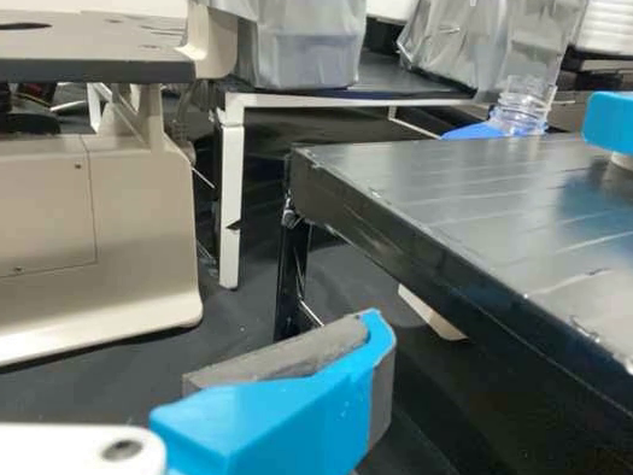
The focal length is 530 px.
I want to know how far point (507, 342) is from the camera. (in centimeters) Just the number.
15.3

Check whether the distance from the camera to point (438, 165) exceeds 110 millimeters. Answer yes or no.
yes

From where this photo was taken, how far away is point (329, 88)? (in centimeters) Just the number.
38.8

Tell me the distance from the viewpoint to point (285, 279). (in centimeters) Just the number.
28.9

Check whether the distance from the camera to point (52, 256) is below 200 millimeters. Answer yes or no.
no

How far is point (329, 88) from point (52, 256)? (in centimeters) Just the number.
21.9

